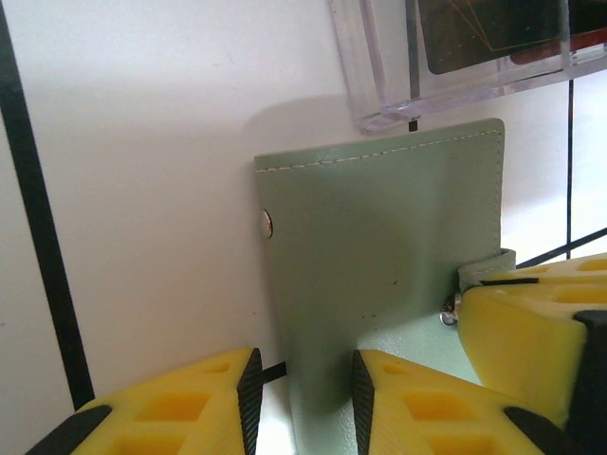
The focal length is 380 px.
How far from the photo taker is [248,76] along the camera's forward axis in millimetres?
87

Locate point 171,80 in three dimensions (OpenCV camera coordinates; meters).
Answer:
(-0.027, -0.031, 0.078)

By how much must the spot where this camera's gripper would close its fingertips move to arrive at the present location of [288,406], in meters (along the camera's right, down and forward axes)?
(-0.005, 0.014, 0.009)

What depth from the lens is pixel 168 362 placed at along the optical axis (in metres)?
0.084

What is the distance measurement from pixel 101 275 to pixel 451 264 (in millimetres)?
86

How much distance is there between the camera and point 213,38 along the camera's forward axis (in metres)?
0.082

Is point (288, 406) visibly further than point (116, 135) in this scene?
Yes

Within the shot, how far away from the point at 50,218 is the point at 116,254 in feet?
0.044

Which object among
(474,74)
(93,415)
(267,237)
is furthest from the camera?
(474,74)

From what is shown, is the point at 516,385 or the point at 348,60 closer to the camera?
the point at 516,385

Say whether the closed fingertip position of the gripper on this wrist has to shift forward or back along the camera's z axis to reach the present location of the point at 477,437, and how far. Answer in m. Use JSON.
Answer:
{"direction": "back", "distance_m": 0.037}

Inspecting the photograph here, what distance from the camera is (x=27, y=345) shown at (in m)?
0.070

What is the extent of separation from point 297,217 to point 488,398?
0.050 m

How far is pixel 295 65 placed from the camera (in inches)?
3.66

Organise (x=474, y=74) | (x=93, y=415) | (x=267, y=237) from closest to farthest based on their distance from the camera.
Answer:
(x=93, y=415), (x=267, y=237), (x=474, y=74)

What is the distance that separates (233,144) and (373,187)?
1.33 inches

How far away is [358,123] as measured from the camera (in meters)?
0.105

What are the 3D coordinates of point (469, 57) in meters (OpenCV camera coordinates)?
(0.046, -0.047, 0.102)

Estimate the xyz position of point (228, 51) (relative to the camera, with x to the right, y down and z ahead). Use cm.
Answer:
(-1.7, -4.0, 8.4)

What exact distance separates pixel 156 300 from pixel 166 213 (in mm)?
19

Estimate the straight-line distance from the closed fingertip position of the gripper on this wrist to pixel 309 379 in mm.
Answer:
3

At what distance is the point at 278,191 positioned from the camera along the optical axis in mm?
82

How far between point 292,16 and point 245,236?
5.5cm

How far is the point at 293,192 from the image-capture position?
8.2cm

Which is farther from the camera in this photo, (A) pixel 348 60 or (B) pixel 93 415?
(A) pixel 348 60

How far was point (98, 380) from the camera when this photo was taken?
0.252ft

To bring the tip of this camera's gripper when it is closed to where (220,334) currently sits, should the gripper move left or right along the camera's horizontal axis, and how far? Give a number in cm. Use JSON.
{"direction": "left", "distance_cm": 2.1}
